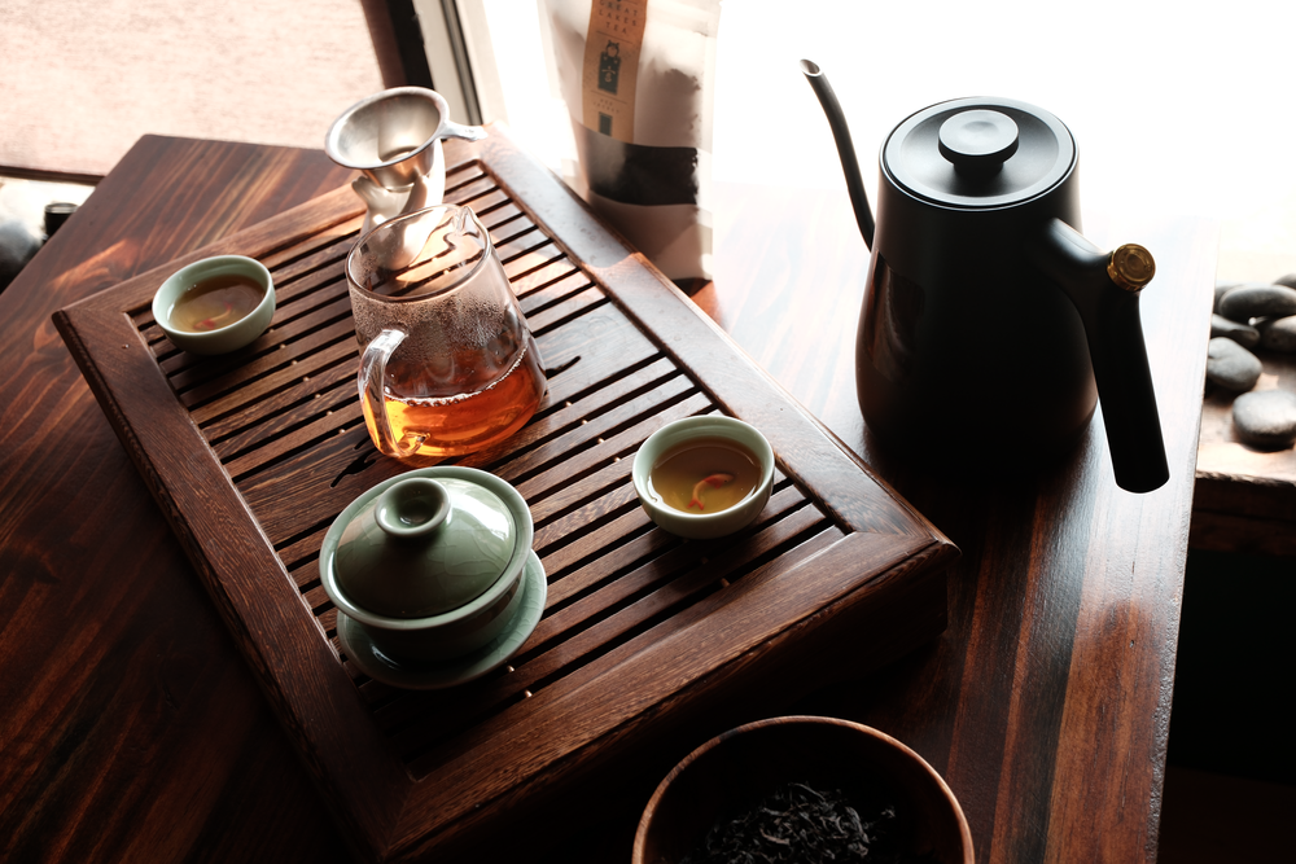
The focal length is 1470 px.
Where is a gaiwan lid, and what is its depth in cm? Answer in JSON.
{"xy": [424, 547], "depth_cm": 62.0}
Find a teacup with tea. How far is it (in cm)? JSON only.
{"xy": [704, 476], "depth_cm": 72.7}
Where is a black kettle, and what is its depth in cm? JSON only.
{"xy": [995, 297], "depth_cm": 67.9}
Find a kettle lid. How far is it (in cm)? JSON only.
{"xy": [980, 154], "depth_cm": 65.5}
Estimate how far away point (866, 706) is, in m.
0.70
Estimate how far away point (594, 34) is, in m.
0.86
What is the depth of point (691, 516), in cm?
68.9
